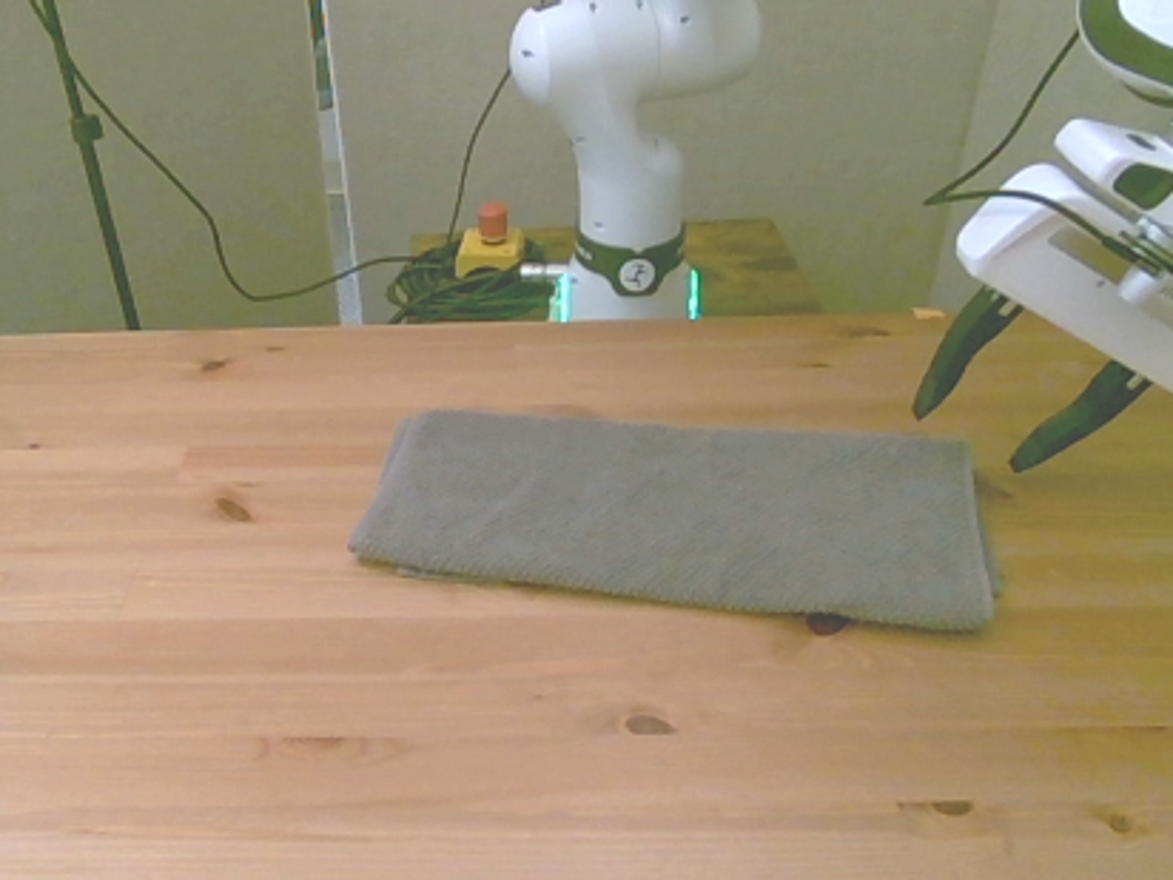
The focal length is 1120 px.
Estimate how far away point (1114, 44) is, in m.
0.64
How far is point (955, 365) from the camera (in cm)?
71.6
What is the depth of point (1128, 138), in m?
0.65
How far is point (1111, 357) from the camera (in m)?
0.73
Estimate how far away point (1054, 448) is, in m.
0.75
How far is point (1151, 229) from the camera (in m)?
0.65
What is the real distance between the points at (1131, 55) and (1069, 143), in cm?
5.5
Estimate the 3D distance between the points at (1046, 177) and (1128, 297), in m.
0.10
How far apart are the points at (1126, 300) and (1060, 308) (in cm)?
3.8
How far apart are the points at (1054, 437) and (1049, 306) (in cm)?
10.6
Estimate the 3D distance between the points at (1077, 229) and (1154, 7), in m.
0.12
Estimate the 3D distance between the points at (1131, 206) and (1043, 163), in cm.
5.6
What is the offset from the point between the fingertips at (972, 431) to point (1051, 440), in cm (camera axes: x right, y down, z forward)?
4.7, 0.5, -1.2
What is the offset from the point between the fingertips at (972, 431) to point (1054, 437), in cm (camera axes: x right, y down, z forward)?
4.8, 0.3, -1.4
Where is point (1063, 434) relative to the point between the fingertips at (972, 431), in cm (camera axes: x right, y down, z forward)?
5.3, 0.2, -1.5
